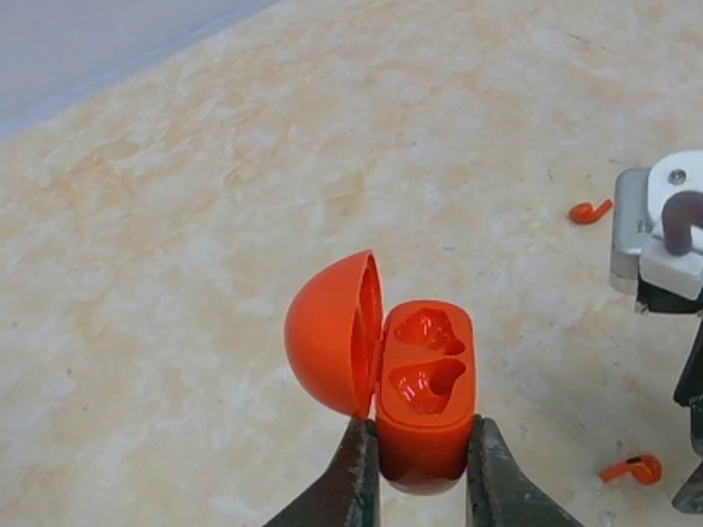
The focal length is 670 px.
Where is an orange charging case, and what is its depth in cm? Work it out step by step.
Position in the image: (408, 366)
Edge pixels: (317, 276), (468, 440)
Apparent size = sqrt((468 - 317)^2 + (440 - 276)^2) = 223 px
Real size: about 4.6 cm
Depth = focal length * real size / apparent size = 670 * 4.6 / 223 = 13.8 cm
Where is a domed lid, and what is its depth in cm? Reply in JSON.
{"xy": [336, 314], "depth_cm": 13.0}
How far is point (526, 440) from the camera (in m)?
0.38
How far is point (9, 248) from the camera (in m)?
0.48
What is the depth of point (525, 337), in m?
0.42
